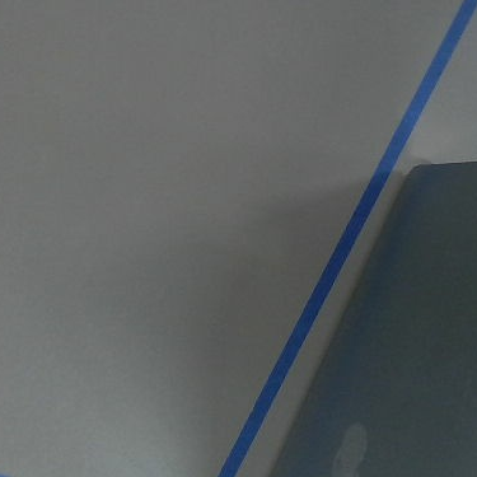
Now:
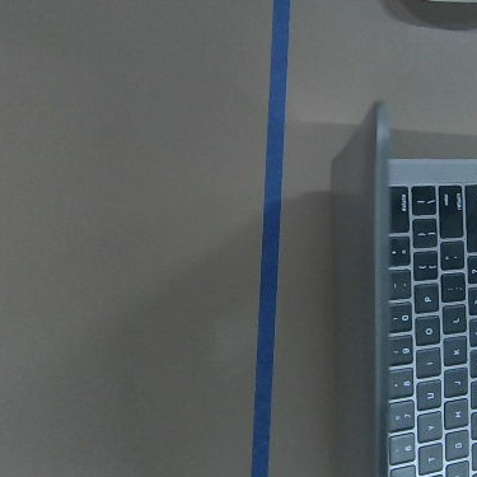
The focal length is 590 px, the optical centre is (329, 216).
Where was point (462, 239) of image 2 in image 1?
moved
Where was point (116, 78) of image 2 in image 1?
[304, 28]
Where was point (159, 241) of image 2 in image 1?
[277, 174]
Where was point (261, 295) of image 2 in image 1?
[334, 256]
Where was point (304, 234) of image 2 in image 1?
[390, 223]
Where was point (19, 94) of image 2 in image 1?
[226, 7]
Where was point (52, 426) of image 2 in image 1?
[129, 282]
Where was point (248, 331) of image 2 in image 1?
[312, 280]
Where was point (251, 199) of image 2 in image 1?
[362, 174]
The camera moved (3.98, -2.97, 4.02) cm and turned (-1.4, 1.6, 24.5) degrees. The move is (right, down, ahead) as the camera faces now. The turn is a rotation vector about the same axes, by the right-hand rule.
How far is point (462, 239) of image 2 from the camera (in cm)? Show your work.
Same point in image 1: it moved, so can't triangulate
Depth by eye ≈ 32.8 cm
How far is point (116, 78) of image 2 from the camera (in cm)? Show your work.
Same point in image 1: (304, 28)
Lens distortion: small
Without the rotation = (304, 28) rotated by (1.4, -1.6, -24.5) degrees = (208, 43)
Parallax in x = 208 - 116 = 92 px
Pixels from centre = 208 - 329 = -121 px
Depth = (focal length * move right - pixels from centre * move ahead) / parallax = (590 * 3.98 - (-121) * 4.02) / 92 = (2348.2 - (-486.42)) / 92 = 2834.62 / 92 = 30.8 cm
